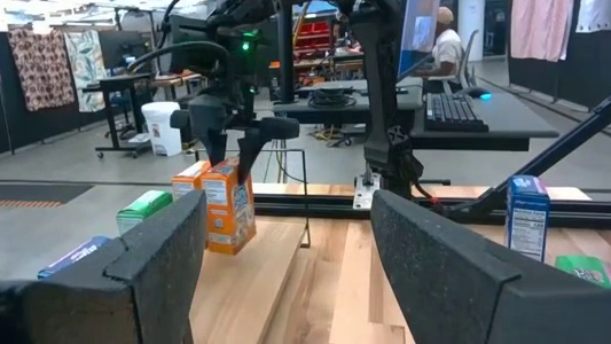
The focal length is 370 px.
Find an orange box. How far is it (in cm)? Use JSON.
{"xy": [182, 179], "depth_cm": 57.8}
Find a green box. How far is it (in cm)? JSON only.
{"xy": [134, 210], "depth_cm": 46.9}
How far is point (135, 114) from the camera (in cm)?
472.9
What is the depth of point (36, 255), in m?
2.446
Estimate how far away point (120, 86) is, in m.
4.341
